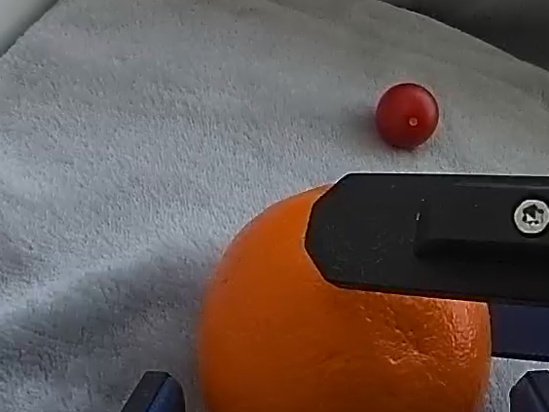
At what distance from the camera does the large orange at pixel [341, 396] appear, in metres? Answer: 0.099 m
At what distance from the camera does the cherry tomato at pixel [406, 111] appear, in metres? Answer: 0.221 m
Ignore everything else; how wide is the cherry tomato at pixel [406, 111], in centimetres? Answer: 2.4 cm
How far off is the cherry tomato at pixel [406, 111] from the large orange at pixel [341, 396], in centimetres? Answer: 14.3 cm
